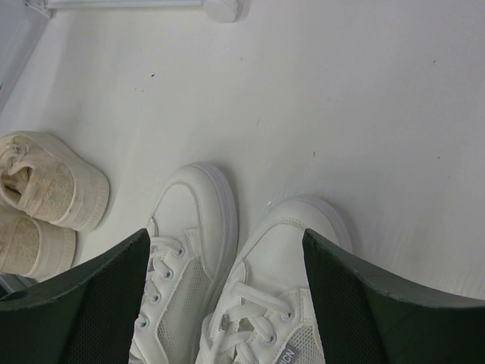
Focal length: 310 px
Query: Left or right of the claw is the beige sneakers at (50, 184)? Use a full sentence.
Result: Compared with the jaws, the beige sneakers at (50, 184) is off to the left.
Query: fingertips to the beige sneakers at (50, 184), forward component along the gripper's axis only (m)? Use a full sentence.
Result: The remaining forward travel before the fingers are even with the beige sneakers at (50, 184) is 0.15 m.
